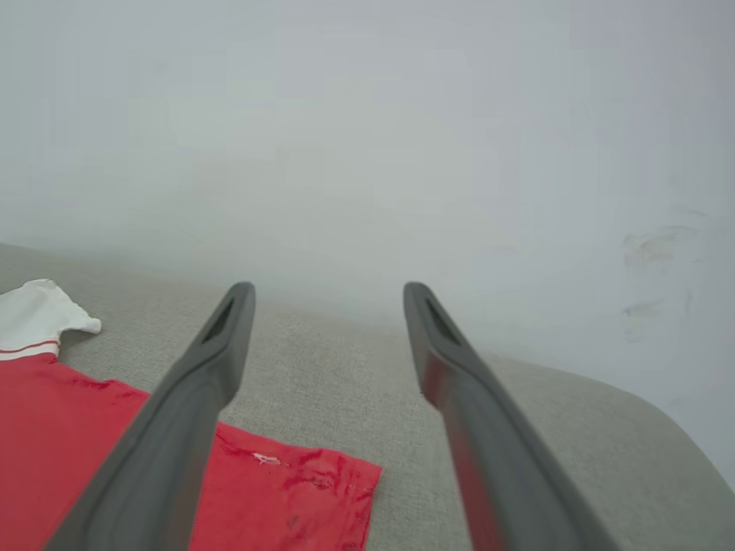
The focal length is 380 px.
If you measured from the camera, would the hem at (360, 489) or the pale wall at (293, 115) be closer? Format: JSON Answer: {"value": "hem"}
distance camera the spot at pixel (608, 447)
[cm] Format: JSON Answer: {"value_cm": 34}
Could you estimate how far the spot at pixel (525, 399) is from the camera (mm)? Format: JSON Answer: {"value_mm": 379}
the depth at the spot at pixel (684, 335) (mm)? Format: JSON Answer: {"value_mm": 569}
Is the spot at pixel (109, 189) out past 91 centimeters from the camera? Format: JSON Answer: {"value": false}
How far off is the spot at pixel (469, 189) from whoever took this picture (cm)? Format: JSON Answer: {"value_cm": 54}
